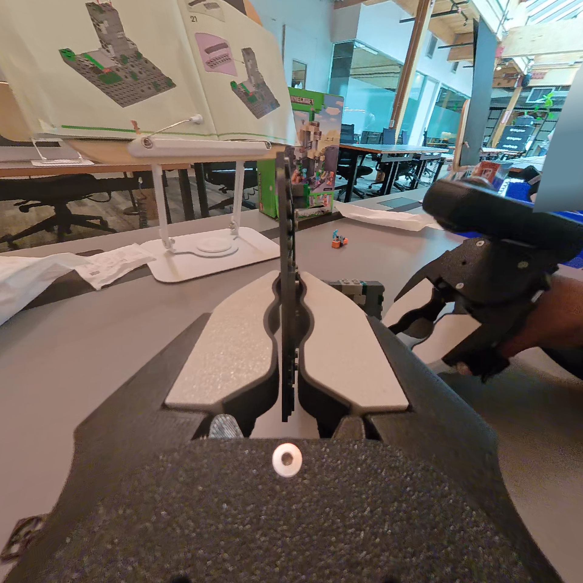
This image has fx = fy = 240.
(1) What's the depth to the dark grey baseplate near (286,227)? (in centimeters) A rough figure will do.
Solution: about 10 centimetres
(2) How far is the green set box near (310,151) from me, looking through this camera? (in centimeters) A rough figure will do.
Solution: about 59 centimetres
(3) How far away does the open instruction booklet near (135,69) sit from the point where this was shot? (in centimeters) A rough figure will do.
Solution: about 28 centimetres
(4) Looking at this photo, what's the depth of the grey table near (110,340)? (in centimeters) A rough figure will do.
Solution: about 26 centimetres
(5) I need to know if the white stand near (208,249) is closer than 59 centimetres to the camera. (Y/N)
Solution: Y
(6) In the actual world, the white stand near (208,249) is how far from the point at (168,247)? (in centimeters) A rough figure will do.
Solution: about 6 centimetres
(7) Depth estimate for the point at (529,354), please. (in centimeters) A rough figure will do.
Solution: about 29 centimetres
